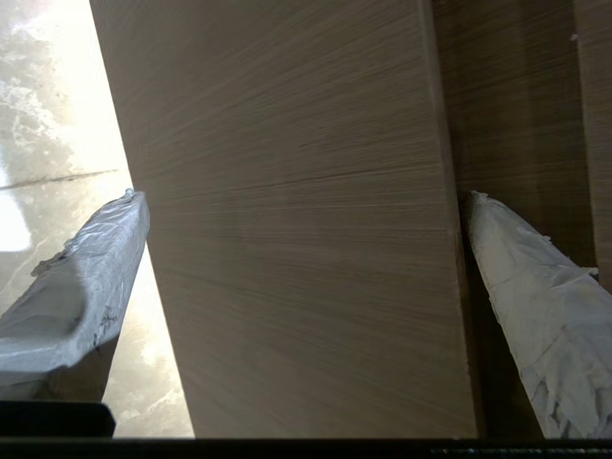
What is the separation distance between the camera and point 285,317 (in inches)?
7.18

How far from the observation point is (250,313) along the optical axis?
20.3 cm

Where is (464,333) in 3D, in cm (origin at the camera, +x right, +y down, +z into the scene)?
(4.4, 2.9, 11.9)

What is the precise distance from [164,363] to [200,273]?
34.0 centimetres

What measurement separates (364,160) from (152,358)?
471 millimetres

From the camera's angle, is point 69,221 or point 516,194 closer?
point 516,194

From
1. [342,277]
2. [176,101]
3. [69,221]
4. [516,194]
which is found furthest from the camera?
[69,221]

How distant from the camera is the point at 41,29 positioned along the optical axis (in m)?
0.435

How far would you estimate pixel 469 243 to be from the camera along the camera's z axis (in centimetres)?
11.9

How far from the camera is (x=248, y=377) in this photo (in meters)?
0.222

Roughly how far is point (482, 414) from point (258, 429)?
0.470 ft

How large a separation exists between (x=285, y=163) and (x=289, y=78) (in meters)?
0.031

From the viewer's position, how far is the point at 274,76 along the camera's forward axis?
0.150 metres

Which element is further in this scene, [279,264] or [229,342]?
[229,342]

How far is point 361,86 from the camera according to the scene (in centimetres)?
12.4

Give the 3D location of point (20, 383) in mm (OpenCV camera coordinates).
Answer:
(-46, 25, 62)

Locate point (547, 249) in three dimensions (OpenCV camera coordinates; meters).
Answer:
(0.055, 0.005, 0.098)

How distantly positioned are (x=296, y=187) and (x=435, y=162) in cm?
5.6

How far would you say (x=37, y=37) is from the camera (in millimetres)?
433

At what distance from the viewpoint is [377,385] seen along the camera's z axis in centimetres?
15.0

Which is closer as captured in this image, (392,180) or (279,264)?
(392,180)

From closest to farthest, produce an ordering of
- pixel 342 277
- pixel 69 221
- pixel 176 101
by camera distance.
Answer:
pixel 342 277, pixel 176 101, pixel 69 221

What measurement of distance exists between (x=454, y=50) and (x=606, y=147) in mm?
49
